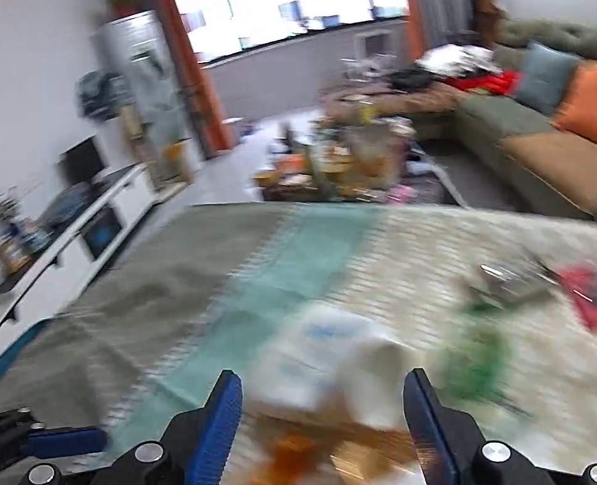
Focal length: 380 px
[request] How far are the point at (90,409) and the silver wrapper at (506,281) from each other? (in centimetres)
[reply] 33
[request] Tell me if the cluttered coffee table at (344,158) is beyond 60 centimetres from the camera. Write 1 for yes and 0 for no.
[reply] 1
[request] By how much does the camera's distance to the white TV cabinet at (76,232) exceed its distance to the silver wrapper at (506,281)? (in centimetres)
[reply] 174
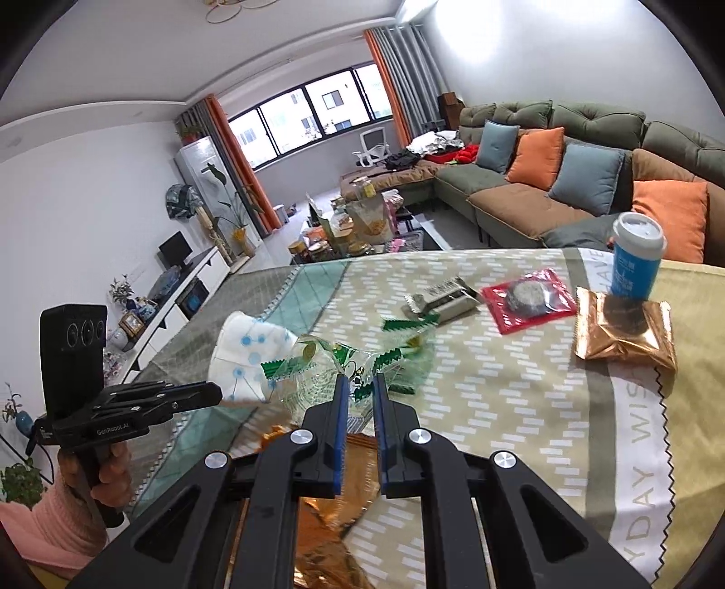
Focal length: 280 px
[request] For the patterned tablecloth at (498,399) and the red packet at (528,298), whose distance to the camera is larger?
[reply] red packet
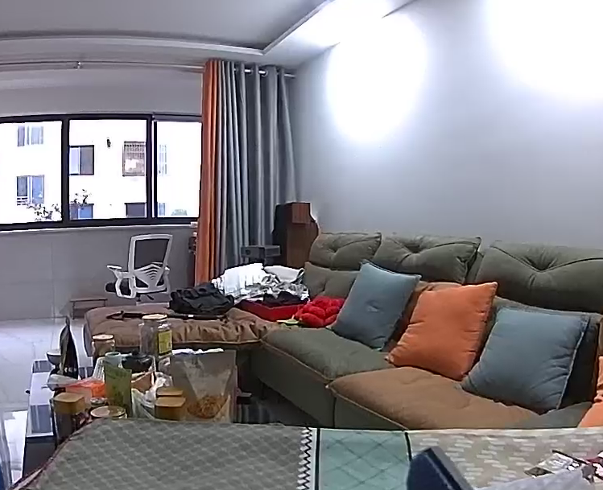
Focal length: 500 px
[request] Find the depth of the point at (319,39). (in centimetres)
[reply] 341
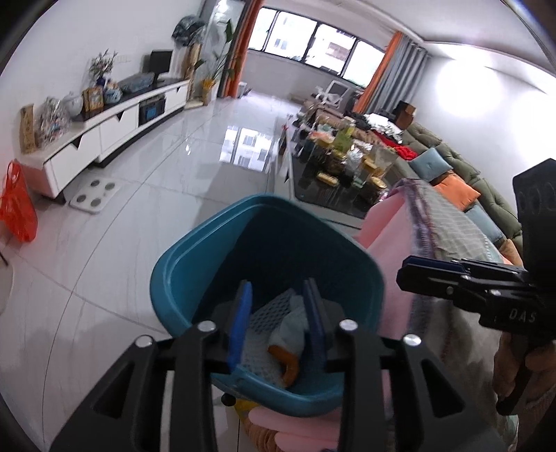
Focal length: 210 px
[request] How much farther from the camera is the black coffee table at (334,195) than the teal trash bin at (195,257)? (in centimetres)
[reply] 67
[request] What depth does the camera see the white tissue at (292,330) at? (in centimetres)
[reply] 25
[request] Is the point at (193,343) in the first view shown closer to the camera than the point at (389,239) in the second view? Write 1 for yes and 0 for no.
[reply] 1
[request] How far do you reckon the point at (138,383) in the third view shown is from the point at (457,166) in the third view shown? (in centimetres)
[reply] 193
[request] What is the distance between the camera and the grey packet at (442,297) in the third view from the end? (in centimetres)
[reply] 25
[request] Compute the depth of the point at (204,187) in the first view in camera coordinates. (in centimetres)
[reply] 304
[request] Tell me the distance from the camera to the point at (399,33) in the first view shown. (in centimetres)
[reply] 357
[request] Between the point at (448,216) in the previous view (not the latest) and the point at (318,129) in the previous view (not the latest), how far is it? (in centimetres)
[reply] 154
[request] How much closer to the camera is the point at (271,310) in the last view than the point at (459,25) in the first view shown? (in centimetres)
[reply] 259
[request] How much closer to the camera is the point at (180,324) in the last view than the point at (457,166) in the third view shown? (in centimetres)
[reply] 237
